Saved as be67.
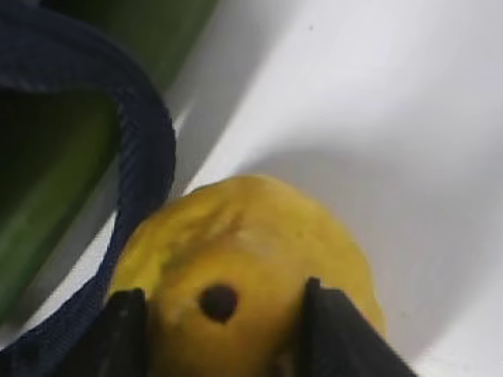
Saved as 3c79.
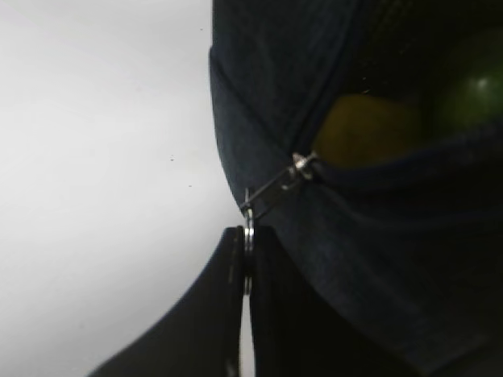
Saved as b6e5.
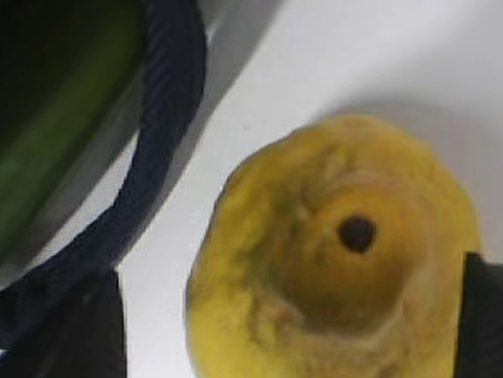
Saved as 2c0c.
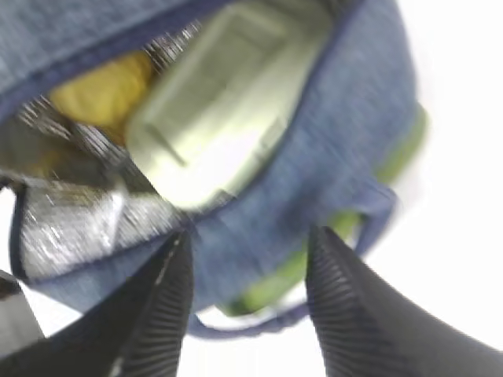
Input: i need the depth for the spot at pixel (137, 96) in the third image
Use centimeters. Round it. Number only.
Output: 22
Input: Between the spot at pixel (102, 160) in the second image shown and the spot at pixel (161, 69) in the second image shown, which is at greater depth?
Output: spot at pixel (161, 69) in the second image shown
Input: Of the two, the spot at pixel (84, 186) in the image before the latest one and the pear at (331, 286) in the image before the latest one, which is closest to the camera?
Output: pear at (331, 286) in the image before the latest one
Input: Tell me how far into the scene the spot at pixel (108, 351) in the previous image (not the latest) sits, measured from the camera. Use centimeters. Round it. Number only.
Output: 11
